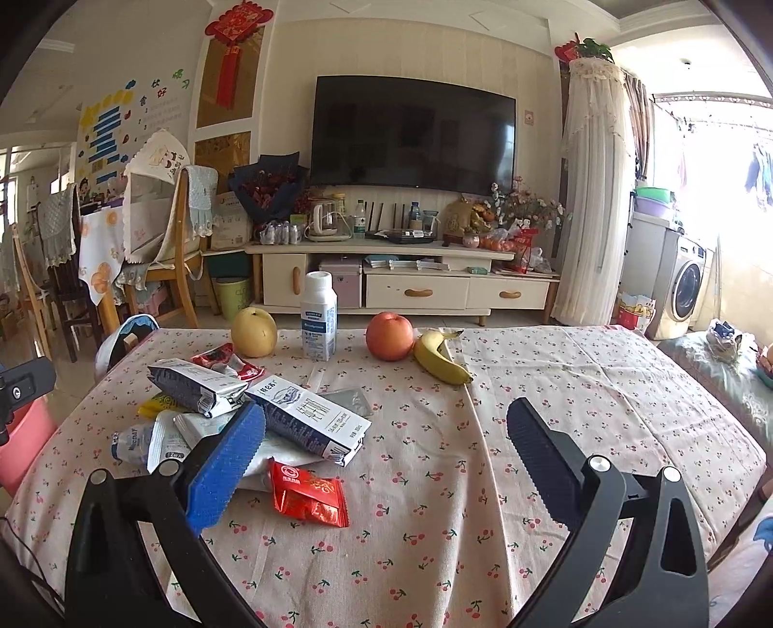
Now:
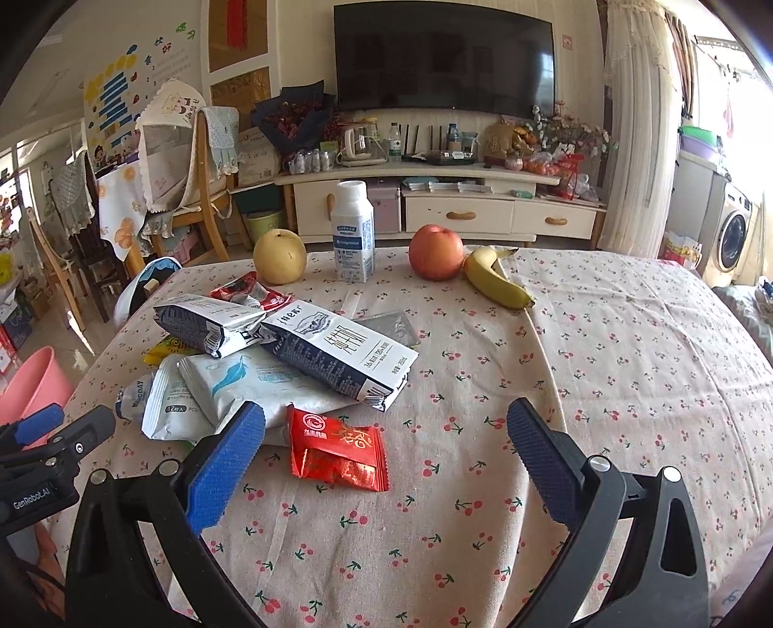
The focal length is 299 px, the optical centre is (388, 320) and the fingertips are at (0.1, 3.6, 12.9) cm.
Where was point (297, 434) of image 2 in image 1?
[277, 479]
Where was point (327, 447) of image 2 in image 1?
[301, 490]
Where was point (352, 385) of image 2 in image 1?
[319, 445]
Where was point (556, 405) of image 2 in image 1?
[486, 461]
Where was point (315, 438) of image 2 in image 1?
[291, 483]
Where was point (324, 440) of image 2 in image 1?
[298, 485]
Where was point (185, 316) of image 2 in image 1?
[179, 379]
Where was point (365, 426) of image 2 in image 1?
[329, 478]
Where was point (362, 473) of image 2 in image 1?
[327, 512]
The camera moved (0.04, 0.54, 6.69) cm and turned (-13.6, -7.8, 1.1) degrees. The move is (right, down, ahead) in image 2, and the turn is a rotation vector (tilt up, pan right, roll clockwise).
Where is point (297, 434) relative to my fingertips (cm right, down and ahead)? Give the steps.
Match in image 1: (277, 479)
Lens distortion: too large to triangulate
Depth ≈ 17.2 cm
Right of the camera ≈ -5.7 cm
Down from the camera ≈ 7.2 cm
From the fingertips = (right, down, depth) − fingertips = (-5.7, 7.2, 17.2) − (0.1, 3.6, 12.9) = (-5.8, 3.6, 4.3) cm
Between the fingers? no
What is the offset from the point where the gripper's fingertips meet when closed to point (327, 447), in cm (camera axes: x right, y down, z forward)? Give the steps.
Match in image 1: (301, 490)
Lens distortion: too large to triangulate
Depth ≈ 17.3 cm
Right of the camera ≈ -3.8 cm
Down from the camera ≈ 8.0 cm
From the fingertips = (right, down, depth) − fingertips = (-3.8, 8.0, 17.3) − (0.1, 3.6, 12.9) = (-3.9, 4.4, 4.4) cm
Between the fingers? no
